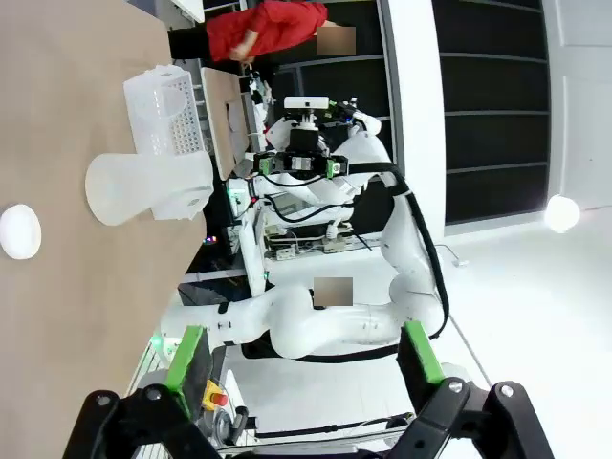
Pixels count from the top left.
(1) How far does the flask at [148, 186] lie from the point of view of this shot? Answer in metres.
Solution: 0.4
(2) Identify whichever of the point at [461, 167] and the point at [171, 86] lies farther from the camera.
Solution: point at [461, 167]
(3) Which is nearest the camera out of the point at [603, 206] and the point at [212, 406]?
Solution: point at [212, 406]
